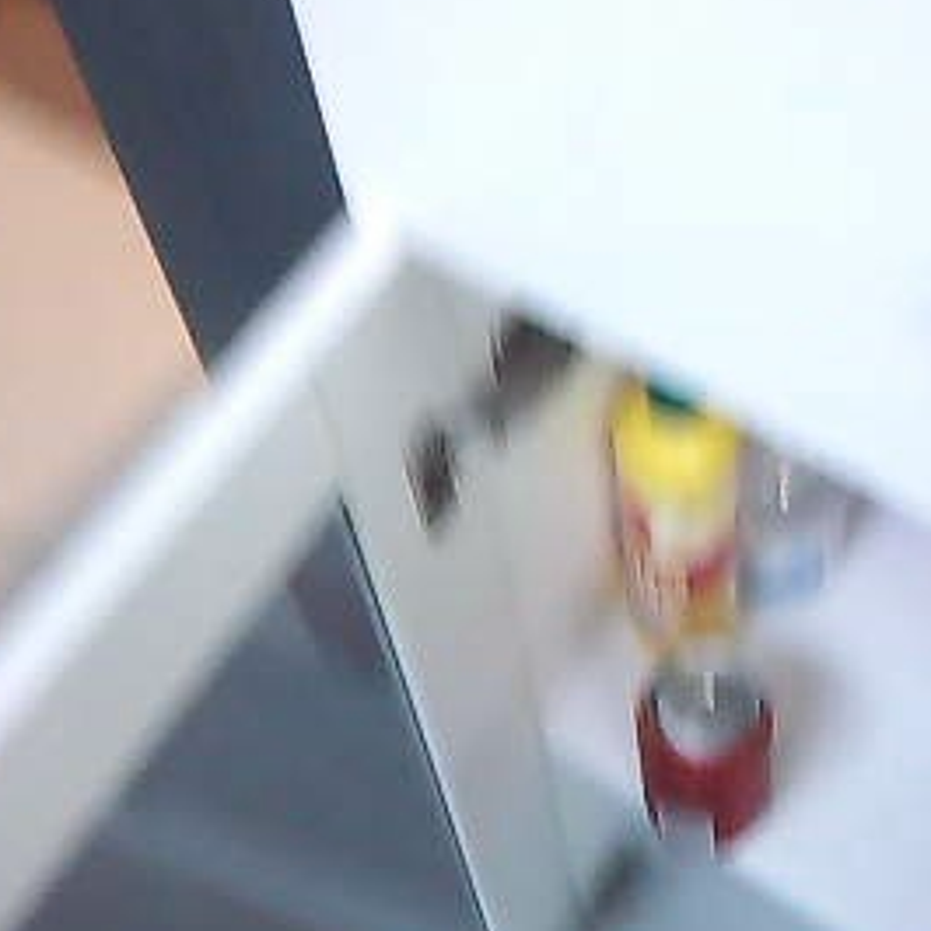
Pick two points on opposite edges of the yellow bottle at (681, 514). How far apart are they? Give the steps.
Physical span ≈ 5.8 cm
Endpoints: (617, 514), (736, 514)
Span in pixels = 736 - 617 = 119 px
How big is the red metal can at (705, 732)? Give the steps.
Physical span ≈ 9.0 cm
Endpoints: (705, 656), (705, 831)
Span in pixels = 831 - 656 = 175 px
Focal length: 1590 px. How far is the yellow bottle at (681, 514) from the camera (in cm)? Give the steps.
Distance = focal length × physical span / span in pixels = 1590 × 5.8 / 119 = 77.5 cm
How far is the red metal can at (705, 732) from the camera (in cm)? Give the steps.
Distance = focal length × physical span / span in pixels = 1590 × 9.0 / 175 = 81.8 cm
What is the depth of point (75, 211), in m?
1.877
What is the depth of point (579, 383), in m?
0.717
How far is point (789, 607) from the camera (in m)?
0.929
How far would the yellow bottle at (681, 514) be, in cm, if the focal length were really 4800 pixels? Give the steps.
Distance = focal length × physical span / span in pixels = 4800 × 5.8 / 119 = 233.9 cm
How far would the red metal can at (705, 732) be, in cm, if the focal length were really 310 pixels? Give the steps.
Distance = focal length × physical span / span in pixels = 310 × 9.0 / 175 = 15.9 cm
